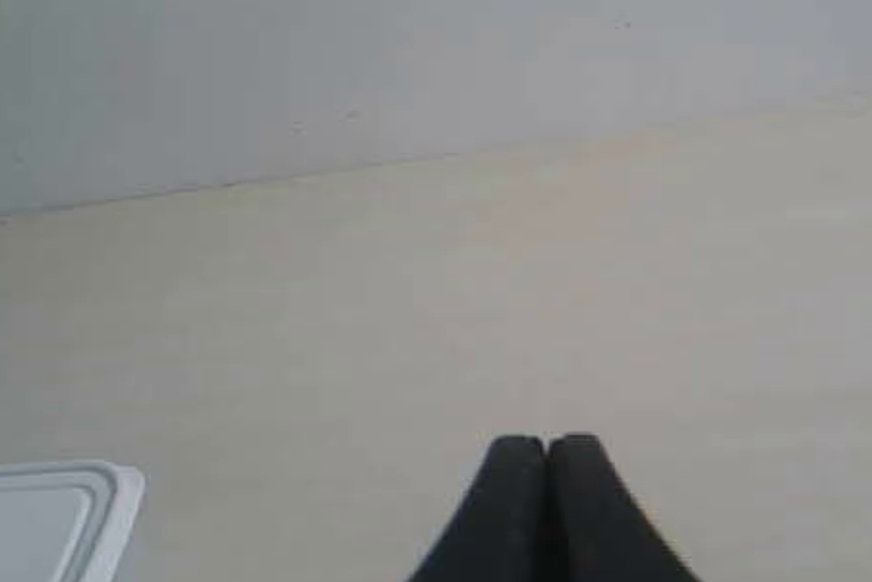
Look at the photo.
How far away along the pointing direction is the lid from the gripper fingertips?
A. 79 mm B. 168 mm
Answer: B.
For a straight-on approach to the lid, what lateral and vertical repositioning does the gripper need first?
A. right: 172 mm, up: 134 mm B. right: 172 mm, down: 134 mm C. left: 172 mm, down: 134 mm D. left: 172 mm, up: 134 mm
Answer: C.
